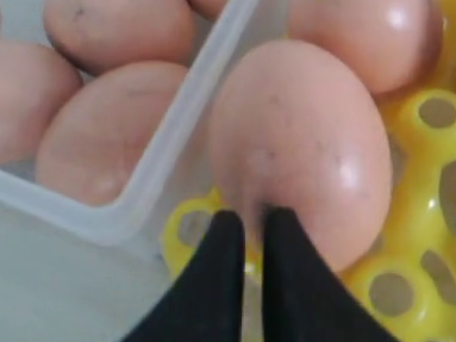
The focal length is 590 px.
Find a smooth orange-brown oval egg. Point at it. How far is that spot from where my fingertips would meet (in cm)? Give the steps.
Where the fingertips would meet: pixel (253, 249), depth ≈ 12.0 cm
Smooth orange-brown oval egg: pixel (113, 14), depth ≈ 19.6 cm
Forward = object depth - fingertip depth = 19.6 - 12.0 = 7.6 cm
Right of the fingertips ≈ -4.7 cm
Down from the fingertips ≈ -5.8 cm
Straight-line distance = sqrt(forward^2 + right^2 + down^2) = sqrt(7.6^2 + (-4.7)^2 + (-5.8)^2) = 10.7 cm
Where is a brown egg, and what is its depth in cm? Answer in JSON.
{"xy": [297, 130], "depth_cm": 12.5}
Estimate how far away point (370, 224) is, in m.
0.13
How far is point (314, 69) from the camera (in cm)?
13.5
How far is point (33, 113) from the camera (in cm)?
18.8
